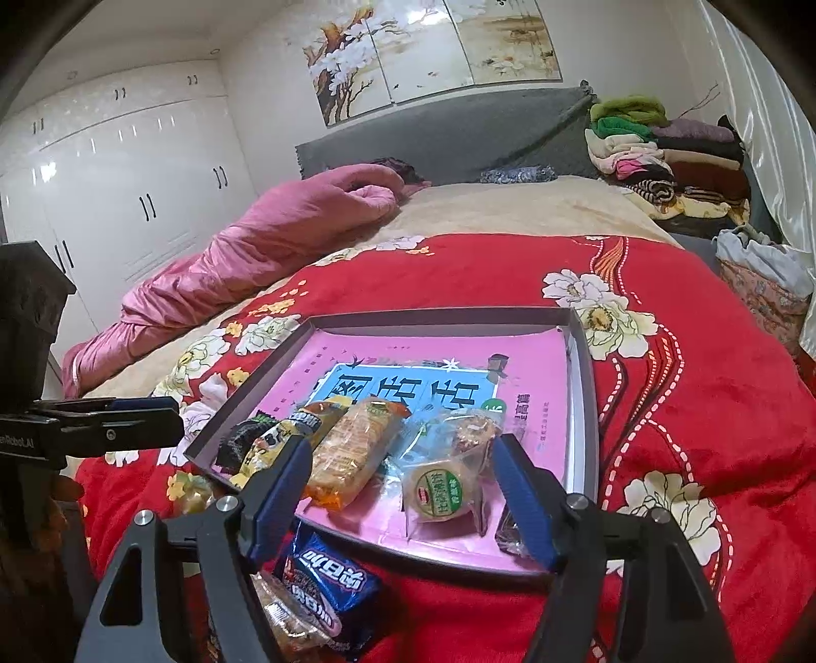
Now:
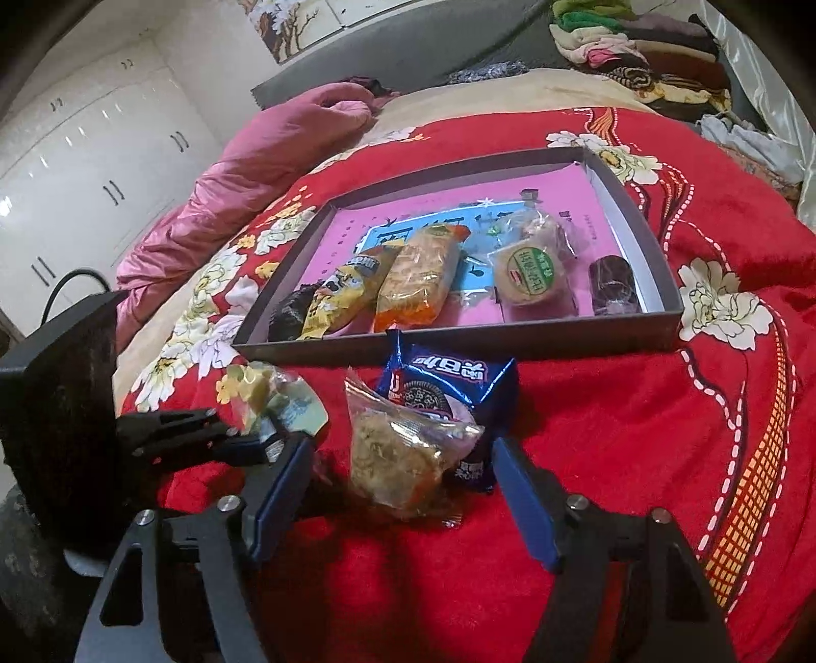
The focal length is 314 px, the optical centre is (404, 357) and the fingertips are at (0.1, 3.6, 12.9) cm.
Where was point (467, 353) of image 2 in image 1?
[357, 556]
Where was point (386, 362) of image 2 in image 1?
[286, 544]
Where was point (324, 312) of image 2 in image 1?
[255, 467]
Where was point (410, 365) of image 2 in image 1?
[300, 558]
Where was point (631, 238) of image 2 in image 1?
[581, 447]
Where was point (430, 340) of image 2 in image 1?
[328, 536]
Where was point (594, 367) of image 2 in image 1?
[474, 600]
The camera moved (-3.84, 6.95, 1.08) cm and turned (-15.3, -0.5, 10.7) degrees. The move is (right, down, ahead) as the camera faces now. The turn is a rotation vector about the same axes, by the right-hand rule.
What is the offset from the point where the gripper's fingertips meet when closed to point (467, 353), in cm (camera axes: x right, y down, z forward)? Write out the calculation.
Same point in image 1: (357, 556)
Lens distortion: too large to triangulate
Estimated depth ≈ 15.5 cm
Right of the camera = (x - centre x) · depth / focal length = (467 - 404) · 15.5 / 314 = 3.1 cm
Down from the camera = (y - centre y) · depth / focal length = (353 - 357) · 15.5 / 314 = -0.2 cm
Offset = (right, down, depth) - fingertips = (3.1, -0.2, 15.5) - (0.1, 3.6, 12.9) = (3.0, -3.8, 2.6) cm
Between the fingers? no
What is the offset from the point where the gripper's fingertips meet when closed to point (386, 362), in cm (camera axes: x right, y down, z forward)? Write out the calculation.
Same point in image 1: (286, 544)
Lens distortion: too large to triangulate
Estimated depth ≈ 18.0 cm
Right of the camera = (x - centre x) · depth / focal length = (386 - 404) · 18.0 / 314 = -1.0 cm
Down from the camera = (y - centre y) · depth / focal length = (362 - 357) · 18.0 / 314 = 0.3 cm
Offset = (right, down, depth) - fingertips = (-1.0, 0.3, 18.0) - (0.1, 3.6, 12.9) = (-1.1, -3.3, 5.1) cm
Between the fingers? no
